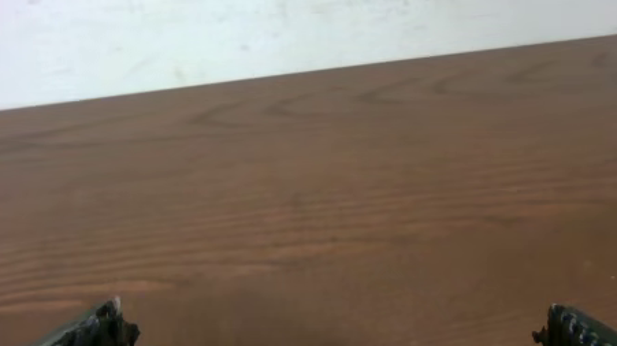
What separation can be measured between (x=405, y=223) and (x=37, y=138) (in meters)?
0.419

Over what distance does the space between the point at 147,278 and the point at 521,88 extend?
0.465 m

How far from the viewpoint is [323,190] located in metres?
0.396

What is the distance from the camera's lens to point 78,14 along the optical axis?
53.6cm

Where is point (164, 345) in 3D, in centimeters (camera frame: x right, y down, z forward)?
(-8.8, 10.7, 28.4)

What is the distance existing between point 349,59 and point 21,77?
410 mm

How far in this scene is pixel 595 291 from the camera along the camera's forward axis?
0.281 metres

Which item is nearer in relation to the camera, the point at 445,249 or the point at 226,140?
the point at 445,249

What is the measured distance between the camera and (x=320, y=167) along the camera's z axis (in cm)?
42.7

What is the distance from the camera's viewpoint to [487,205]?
0.360 metres

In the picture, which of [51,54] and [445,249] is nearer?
[445,249]

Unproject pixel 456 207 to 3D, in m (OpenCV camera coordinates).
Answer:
(0.124, 0.029, 0.363)

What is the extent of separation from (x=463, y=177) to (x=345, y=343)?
7.82 inches

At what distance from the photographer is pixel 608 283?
28.5cm

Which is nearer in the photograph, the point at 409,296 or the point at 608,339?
the point at 608,339

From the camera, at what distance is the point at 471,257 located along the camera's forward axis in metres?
0.316

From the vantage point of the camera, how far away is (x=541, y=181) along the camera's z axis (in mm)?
379

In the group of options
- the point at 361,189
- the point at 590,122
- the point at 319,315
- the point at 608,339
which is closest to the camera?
the point at 608,339

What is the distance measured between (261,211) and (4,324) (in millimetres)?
190

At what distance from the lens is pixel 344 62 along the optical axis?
0.616m

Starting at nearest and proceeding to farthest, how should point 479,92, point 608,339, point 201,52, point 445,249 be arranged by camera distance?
1. point 608,339
2. point 445,249
3. point 479,92
4. point 201,52

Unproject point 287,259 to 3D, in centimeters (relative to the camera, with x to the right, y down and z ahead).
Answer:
(-1.4, 6.4, 33.3)

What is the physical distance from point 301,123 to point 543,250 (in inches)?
11.04
